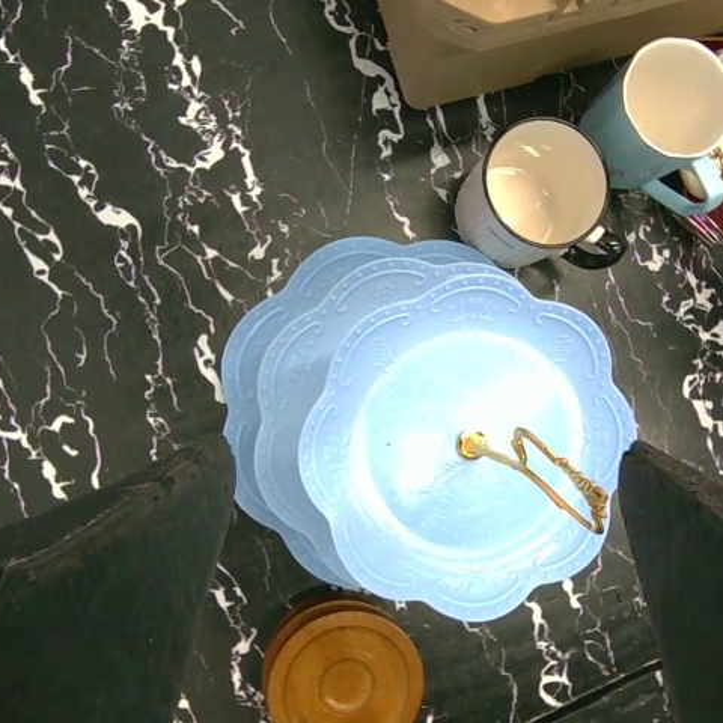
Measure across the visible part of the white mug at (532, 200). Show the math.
True span ≈ 8.8 cm
Opposite edges: (511, 127), (548, 256)
Span in the image = √((548 - 511)² + (256 - 127)²) = 134 px
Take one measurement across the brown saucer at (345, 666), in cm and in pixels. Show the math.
True span ≈ 10.8 cm
Opposite edges: (267, 664), (420, 664)
Span in the image = 420 - 267 = 153 px
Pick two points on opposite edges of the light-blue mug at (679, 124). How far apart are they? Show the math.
True span ≈ 8.7 cm
Opposite edges: (601, 93), (722, 141)
Span in the image = √((722 - 601)² + (141 - 93)²) = 130 px
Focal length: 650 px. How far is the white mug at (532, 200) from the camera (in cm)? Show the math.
Distance = focal length · true span / span in the image = 650 · 8.8 / 134 = 42.7 cm
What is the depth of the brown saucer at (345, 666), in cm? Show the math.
Distance = focal length · true span / span in the image = 650 · 10.8 / 153 = 45.9 cm
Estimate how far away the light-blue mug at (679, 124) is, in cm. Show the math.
Distance = focal length · true span / span in the image = 650 · 8.7 / 130 = 43.5 cm
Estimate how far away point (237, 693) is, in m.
0.48
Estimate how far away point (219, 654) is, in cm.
47.5
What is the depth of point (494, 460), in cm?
30.7
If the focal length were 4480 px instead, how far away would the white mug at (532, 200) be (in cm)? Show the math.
Distance = focal length · true span / span in the image = 4480 · 8.8 / 134 = 294.2 cm
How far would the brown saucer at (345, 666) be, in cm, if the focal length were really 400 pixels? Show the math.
Distance = focal length · true span / span in the image = 400 · 10.8 / 153 = 28.2 cm
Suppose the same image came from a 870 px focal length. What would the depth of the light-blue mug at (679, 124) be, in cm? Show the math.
Distance = focal length · true span / span in the image = 870 · 8.7 / 130 = 58.2 cm
